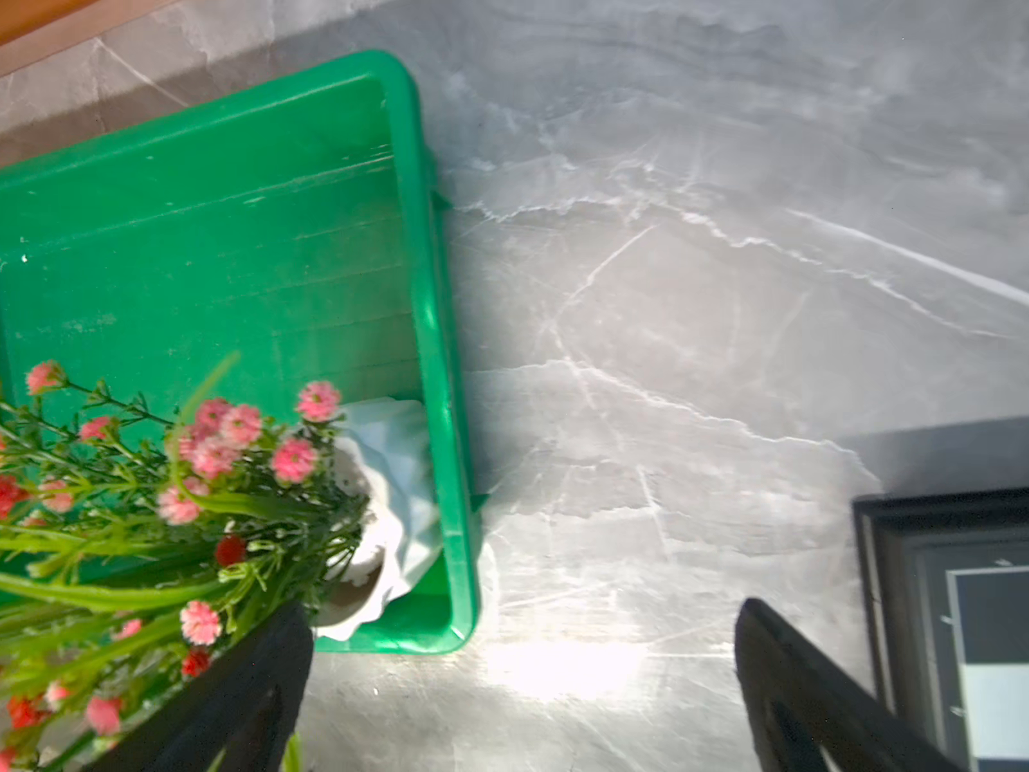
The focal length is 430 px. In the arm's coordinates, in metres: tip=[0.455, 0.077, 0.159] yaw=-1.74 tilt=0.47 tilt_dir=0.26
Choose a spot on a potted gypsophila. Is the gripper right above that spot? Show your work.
Potted gypsophila: pixel (159, 551)
Going straight down, the gripper lands at: (580, 466)
Gap right in the picture: about -0.110 m
Gap up in the picture: about 0.002 m
Picture right, in the arm's axes = (cos(yaw), sin(yaw)) = (cos(-1.74), sin(-1.74)) = (-0.168, -0.986)
Picture up, in the arm's axes = (-sin(yaw), cos(yaw)) = (0.986, -0.168)
Move = gap right * picture right + gap up * picture up = -0.110 * (-0.168, -0.986) + 0.002 * (0.986, -0.168) = (0.020, 0.108) m
Goal = tip + move = (0.455, 0.077) + (0.020, 0.108) = (0.475, 0.185) m
Distance to move = sqrt(0.020^2 + 0.108^2) = 0.110 m
Lined up (within 0.02 m)? 0.110 >= 0.02, so no
